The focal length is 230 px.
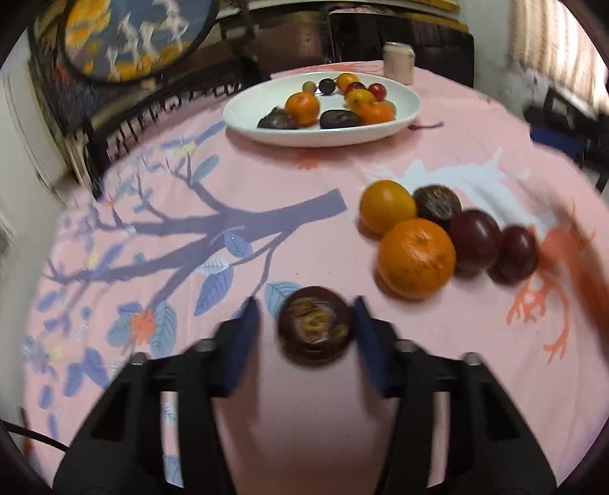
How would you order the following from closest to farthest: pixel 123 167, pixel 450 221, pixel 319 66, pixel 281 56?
1. pixel 450 221
2. pixel 123 167
3. pixel 319 66
4. pixel 281 56

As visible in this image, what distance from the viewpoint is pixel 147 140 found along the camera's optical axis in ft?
1.108

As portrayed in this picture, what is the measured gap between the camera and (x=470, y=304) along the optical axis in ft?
0.370

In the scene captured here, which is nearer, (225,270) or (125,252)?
(225,270)

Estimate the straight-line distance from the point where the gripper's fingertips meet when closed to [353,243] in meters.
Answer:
0.051

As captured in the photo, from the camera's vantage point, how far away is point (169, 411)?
0.091 meters

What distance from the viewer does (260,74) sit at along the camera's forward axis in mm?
365

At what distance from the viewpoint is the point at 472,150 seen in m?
0.205

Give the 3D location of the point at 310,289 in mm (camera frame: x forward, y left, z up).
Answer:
(113, -3, -23)

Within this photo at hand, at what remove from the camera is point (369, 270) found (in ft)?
0.456

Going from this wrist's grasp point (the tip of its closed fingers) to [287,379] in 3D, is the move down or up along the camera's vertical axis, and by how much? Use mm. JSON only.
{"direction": "down", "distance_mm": 36}

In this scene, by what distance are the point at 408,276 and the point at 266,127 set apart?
0.191 metres

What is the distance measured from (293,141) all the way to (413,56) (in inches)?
14.86

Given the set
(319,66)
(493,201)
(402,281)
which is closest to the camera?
(402,281)

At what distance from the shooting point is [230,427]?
0.090 meters

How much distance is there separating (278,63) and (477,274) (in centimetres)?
117.5

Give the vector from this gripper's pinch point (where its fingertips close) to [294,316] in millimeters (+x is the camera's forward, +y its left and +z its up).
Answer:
(-27, 4, 1)

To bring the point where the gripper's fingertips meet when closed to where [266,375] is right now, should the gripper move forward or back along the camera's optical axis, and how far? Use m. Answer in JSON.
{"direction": "back", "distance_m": 0.023}

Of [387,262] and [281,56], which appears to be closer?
[387,262]

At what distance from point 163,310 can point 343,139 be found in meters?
0.197

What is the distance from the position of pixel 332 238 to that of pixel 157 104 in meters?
0.401

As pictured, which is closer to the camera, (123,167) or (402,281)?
(402,281)

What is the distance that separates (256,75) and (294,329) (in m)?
0.465

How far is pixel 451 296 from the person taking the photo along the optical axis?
0.391ft

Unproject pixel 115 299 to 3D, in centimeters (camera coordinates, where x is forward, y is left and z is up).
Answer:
(14.5, 15.9, -4.9)

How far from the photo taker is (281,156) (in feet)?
0.728

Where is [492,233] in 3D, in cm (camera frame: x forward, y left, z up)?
(10.4, -11.0, 0.5)
